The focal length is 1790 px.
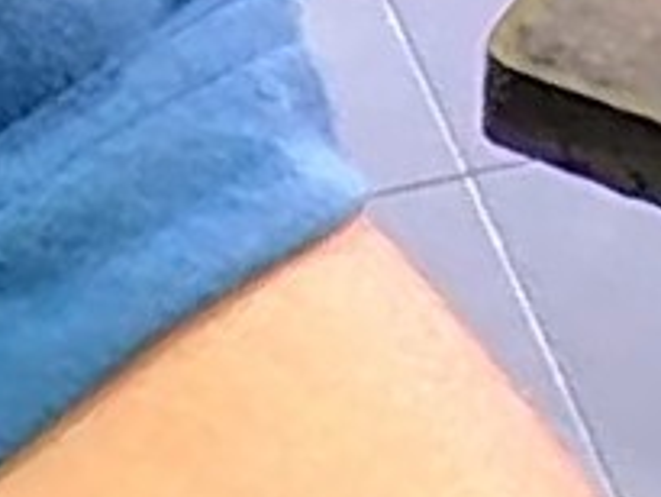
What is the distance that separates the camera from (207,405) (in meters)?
0.144

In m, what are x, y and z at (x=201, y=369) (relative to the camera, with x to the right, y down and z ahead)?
(-0.010, 0.010, 0.146)

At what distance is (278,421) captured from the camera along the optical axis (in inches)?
5.65

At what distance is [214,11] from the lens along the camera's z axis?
16.7 centimetres

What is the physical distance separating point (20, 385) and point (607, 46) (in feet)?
0.508

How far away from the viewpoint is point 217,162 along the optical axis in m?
0.155

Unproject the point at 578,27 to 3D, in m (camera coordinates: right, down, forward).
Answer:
(0.039, -0.035, 0.282)

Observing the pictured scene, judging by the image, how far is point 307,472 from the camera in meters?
0.141

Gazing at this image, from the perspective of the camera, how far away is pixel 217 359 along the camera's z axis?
0.479ft

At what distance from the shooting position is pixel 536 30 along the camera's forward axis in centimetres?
28.3

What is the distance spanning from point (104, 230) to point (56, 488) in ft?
0.071

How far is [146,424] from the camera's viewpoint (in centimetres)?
14.2

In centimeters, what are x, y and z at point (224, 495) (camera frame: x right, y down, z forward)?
(-0.8, 1.9, 13.9)

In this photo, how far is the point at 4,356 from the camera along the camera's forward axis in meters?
0.144
